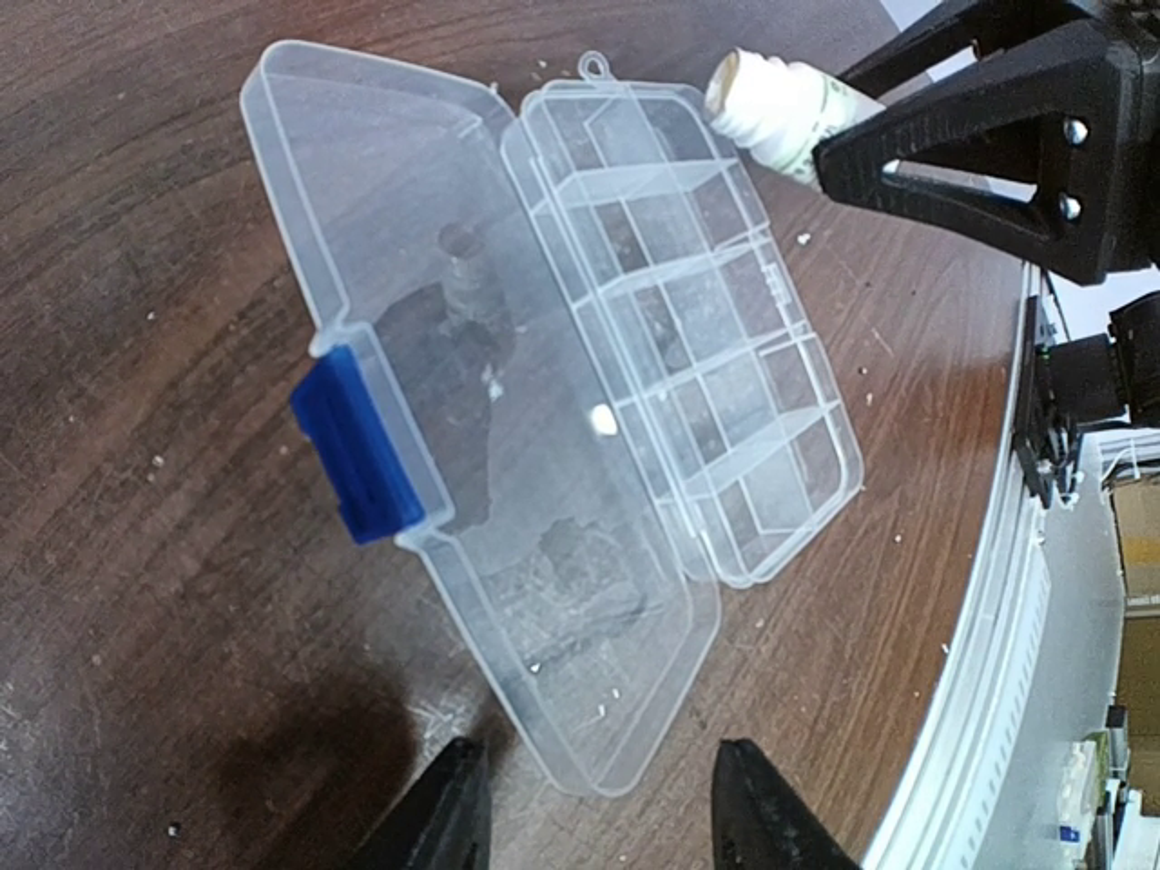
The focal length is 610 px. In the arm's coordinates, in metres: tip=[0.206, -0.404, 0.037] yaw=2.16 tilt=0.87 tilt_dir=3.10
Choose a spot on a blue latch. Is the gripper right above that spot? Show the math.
Blue latch: pixel (332, 403)
Where the gripper would land: (532, 741)
Error right in the image ≈ -0.048 m
Error up in the image ≈ 0.052 m
Image right, in the arm's axes = (cos(yaw), sin(yaw)) = (cos(2.16), sin(2.16)) = (-0.556, 0.831)
Image up, in the arm's axes = (-sin(yaw), cos(yaw)) = (-0.831, -0.556)
Move = error right × image right + error up × image up = -0.048 × (-0.556, 0.831) + 0.052 × (-0.831, -0.556) = (-0.017, -0.069) m
New position = tip + move = (0.206, -0.404) + (-0.017, -0.069) = (0.189, -0.473) m
Length of the move = √((-0.017)² + (-0.069)²) = 0.071 m
Lined up (within 0.02 m)? 0.071 ≥ 0.02, so no
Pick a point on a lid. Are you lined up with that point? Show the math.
Lid: pixel (557, 403)
Where the gripper would land: (532, 741)
Error right in the image ≈ 0.005 m
Error up in the image ≈ 0.071 m
Image right, in the arm's axes = (cos(yaw), sin(yaw)) = (cos(2.16), sin(2.16)) = (-0.556, 0.831)
Image up, in the arm's axes = (-sin(yaw), cos(yaw)) = (-0.831, -0.556)
Move = error right × image right + error up × image up = 0.005 × (-0.556, 0.831) + 0.071 × (-0.831, -0.556) = (-0.062, -0.035) m
New position = tip + move = (0.206, -0.404) + (-0.062, -0.035) = (0.144, -0.439) m
Length of the move = √((-0.062)² + (-0.035)²) = 0.071 m
Lined up (within 0.02 m)? 0.071 ≥ 0.02, so no
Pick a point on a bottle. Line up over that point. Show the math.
Bottle: pixel (774, 107)
Where the gripper would land: (532, 741)
Error right in the image ≈ 0.033 m
Error up in the image ≈ 0.137 m
Image right, in the arm's axes = (cos(yaw), sin(yaw)) = (cos(2.16), sin(2.16)) = (-0.556, 0.831)
Image up, in the arm's axes = (-sin(yaw), cos(yaw)) = (-0.831, -0.556)
Move = error right × image right + error up × image up = 0.033 × (-0.556, 0.831) + 0.137 × (-0.831, -0.556) = (-0.132, -0.049) m
New position = tip + move = (0.206, -0.404) + (-0.132, -0.049) = (0.074, -0.453) m
Length of the move = √((-0.132)² + (-0.049)²) = 0.141 m
Lined up before moving (within 0.02 m)? 0.141 ≥ 0.02, so no
